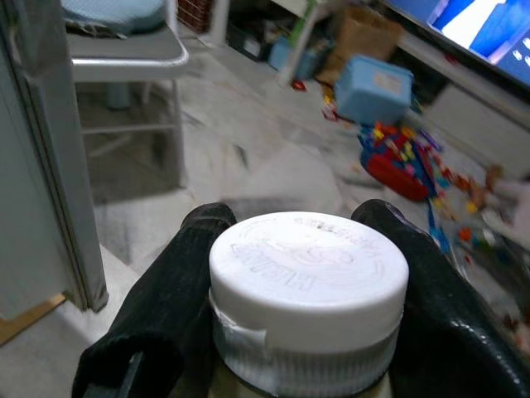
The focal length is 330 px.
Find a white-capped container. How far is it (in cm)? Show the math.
Location: (310, 285)
Edges: (212, 305), (402, 305)
Apparent span = 402 - 212 = 190 px
True span ≈ 3.3 cm
Depth = focal length × true span / apparent span = 330 × 3.3 / 190 = 5.7 cm
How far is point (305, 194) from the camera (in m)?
1.15
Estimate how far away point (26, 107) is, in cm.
23.6
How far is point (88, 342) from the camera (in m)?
0.69
